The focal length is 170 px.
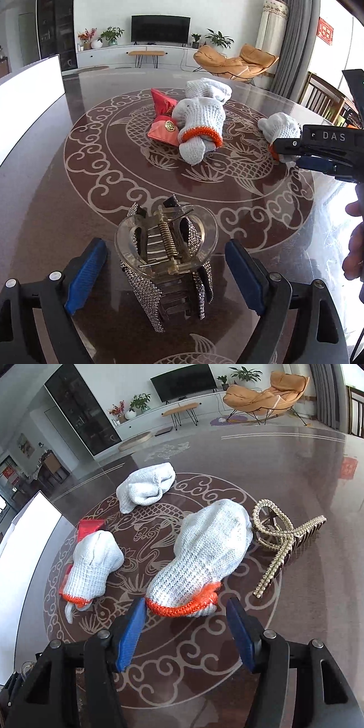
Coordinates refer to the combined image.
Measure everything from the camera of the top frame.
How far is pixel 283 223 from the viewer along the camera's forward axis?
0.479ft

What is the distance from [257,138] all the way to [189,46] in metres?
2.76

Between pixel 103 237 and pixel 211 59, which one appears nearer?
pixel 103 237

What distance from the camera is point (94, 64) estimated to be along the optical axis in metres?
2.06

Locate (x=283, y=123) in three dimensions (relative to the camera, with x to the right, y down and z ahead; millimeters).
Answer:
(140, -81, 200)

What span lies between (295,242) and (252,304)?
103mm

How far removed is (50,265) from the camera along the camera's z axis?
9.0 centimetres

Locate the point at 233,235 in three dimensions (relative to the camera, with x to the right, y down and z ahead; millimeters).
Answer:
(42, 43, 131)

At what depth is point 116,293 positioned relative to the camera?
9.0 cm

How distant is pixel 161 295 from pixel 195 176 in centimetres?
11.5

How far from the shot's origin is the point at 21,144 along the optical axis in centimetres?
17.0

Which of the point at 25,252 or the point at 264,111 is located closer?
the point at 25,252

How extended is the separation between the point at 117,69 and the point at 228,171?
1.555 feet

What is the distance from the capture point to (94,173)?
0.15 metres

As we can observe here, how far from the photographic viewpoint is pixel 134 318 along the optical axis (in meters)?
0.08

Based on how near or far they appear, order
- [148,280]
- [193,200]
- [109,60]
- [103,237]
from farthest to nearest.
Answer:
[109,60] → [193,200] → [103,237] → [148,280]

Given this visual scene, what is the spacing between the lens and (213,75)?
1511 mm
